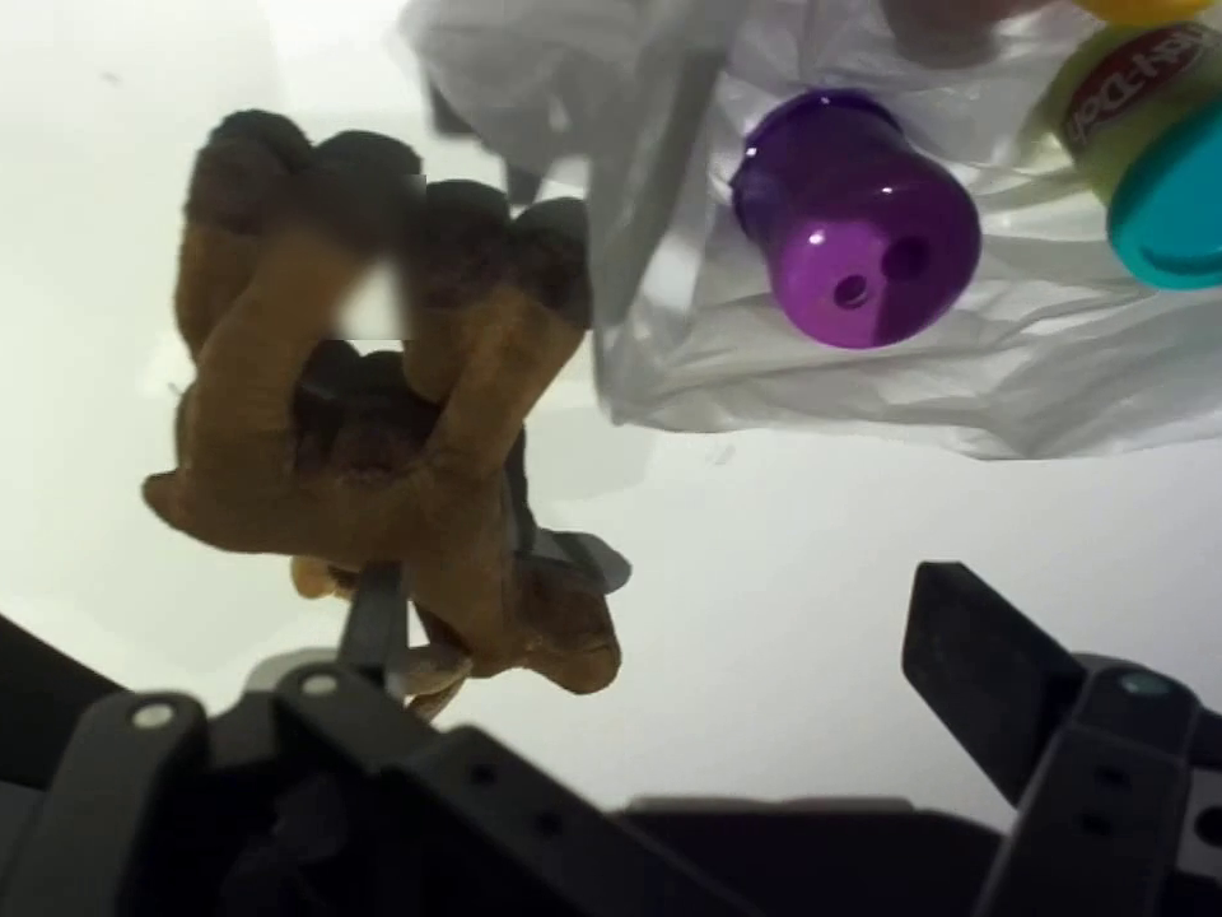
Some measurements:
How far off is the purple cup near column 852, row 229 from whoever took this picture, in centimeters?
20.8 cm.
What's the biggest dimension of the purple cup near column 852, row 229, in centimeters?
6.7 cm.
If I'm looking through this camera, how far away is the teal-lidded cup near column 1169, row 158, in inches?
8.0 in.
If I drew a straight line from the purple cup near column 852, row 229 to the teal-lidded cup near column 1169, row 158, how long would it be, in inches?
2.7 in.
